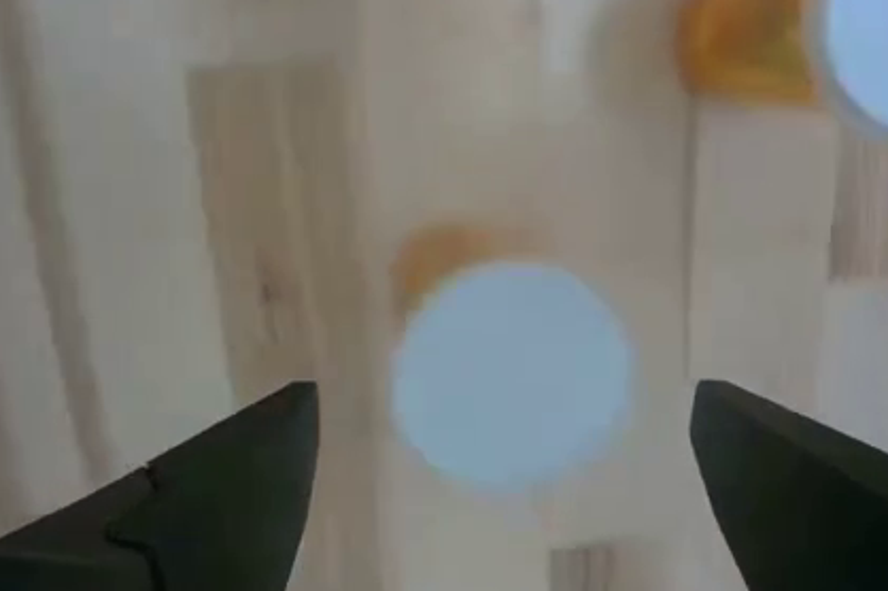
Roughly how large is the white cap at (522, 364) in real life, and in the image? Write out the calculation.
Actual size ≈ 4.5 cm
Edges: (428, 460), (594, 293)
Size in pixels = √((594 − 428)² + (460 − 293)²) = 235 px
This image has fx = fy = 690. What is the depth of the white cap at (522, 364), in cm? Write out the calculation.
Depth = focal length × actual size ÷ size in pixels = 690 × 4.5 ÷ 235 = 13.2 cm
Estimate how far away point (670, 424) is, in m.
0.213
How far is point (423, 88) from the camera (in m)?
0.178
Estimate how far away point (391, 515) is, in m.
0.209
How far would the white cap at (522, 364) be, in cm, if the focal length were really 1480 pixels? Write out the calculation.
Depth = focal length × actual size ÷ size in pixels = 1480 × 4.5 ÷ 235 = 28.3 cm
